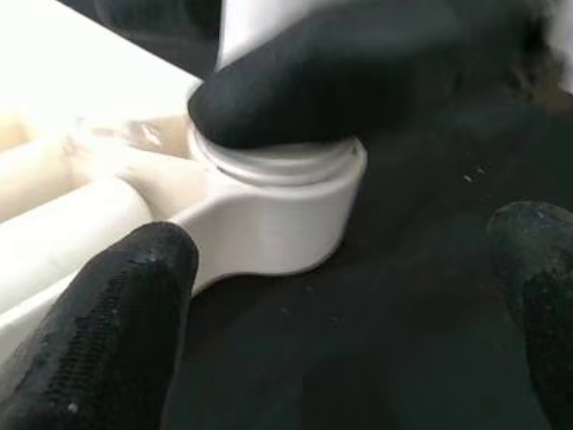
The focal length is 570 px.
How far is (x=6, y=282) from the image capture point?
0.15m

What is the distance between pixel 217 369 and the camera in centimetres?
18.8

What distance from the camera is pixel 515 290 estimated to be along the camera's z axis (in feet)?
0.29

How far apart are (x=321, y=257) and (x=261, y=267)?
0.02 metres

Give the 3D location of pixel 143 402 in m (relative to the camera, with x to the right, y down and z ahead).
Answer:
(-0.018, 0.023, 0.073)

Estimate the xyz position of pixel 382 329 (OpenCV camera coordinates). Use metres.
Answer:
(0.034, 0.041, 0.207)

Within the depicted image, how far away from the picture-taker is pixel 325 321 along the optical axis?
207mm

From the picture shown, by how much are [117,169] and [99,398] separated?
14.6 cm

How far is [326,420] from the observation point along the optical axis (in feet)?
0.59

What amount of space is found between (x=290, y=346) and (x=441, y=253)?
0.08 meters

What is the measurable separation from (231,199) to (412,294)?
85 mm

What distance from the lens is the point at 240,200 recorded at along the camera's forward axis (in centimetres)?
18.4

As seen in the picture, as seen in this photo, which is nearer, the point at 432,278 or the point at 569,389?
the point at 569,389

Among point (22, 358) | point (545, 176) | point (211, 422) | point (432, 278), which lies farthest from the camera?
point (545, 176)

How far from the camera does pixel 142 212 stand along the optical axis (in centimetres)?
18.5

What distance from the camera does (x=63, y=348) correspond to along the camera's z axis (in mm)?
65

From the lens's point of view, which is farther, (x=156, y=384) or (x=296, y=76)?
(x=296, y=76)

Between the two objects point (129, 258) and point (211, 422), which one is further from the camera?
point (211, 422)

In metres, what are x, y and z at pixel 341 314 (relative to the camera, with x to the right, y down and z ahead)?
(0.020, 0.036, 0.210)

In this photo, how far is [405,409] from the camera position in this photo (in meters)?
0.18

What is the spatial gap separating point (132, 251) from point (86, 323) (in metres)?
0.02

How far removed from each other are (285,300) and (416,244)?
67mm

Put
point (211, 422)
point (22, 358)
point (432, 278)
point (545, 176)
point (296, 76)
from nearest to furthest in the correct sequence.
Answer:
1. point (22, 358)
2. point (296, 76)
3. point (211, 422)
4. point (432, 278)
5. point (545, 176)
